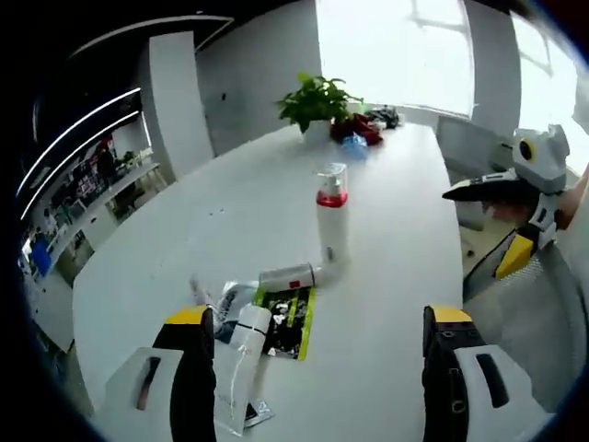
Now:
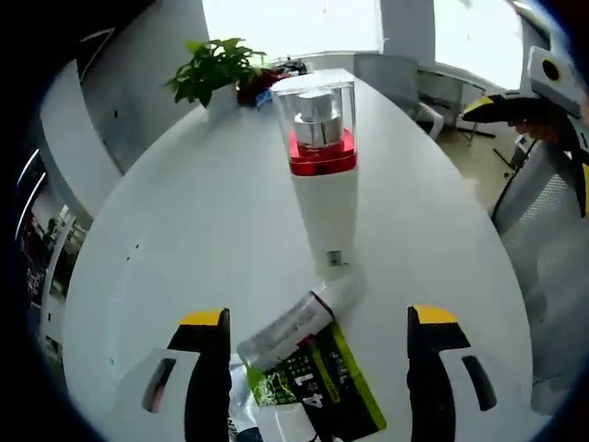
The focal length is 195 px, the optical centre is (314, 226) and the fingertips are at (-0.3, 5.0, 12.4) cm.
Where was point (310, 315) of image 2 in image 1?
[302, 272]
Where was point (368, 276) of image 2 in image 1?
[351, 271]
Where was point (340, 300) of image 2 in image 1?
[322, 276]
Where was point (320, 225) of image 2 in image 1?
[326, 232]
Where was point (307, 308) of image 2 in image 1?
[303, 271]
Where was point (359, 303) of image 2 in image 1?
[333, 285]
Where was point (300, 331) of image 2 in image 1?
[294, 276]
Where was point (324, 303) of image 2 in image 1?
[312, 271]
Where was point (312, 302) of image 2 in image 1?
[307, 269]
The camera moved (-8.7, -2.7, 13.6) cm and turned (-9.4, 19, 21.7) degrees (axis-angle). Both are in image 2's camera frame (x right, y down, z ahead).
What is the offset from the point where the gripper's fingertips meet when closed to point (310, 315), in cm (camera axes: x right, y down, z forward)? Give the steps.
Match in image 1: (302, 272)
Lens distortion: small
With the camera's turn undone = (302, 272) rotated by (9.4, -19, -21.7) degrees = (249, 255)
Parallax in x = 249 - 310 = -61 px
Pixels from centre = 249 - 314 = -65 px
Depth = (focal length * move right - pixels from centre * move ahead) / parallax = (195 * (-8.7) - (-65) * 13.6) / (-61) = (-1696.5 - (-884)) / (-61) = -812.5 / (-61) = 13.3 cm
Right of the camera ~ -0.3 cm
Down from the camera ~ 6.6 cm
Offset = (right, down, depth) - fingertips = (-0.3, 6.6, 13.3) - (-0.3, 5.0, 12.4) = (0.0, 1.6, 0.9) cm
Between the fingers? maybe
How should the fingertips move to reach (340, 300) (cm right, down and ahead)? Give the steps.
Match in image 1: (322, 276)
Lens distortion: small
With the camera's turn undone = (322, 276) rotated by (9.4, -19, -21.7) degrees = (270, 250)
Parallax in x = 270 - 340 = -70 px
Pixels from centre = 270 - 314 = -44 px
Depth = (focal length * move right - pixels from centre * move ahead) / parallax = (195 * (-8.7) - (-44) * 13.6) / (-70) = (-1696.5 - (-598.4)) / (-70) = -1098.1 / (-70) = 15.7 cm
Right of the camera ~ 2.3 cm
Down from the camera ~ 6.3 cm
Offset = (right, down, depth) - fingertips = (2.3, 6.3, 15.7) - (-0.3, 5.0, 12.4) = (2.6, 1.3, 3.3) cm
Between the fingers? no
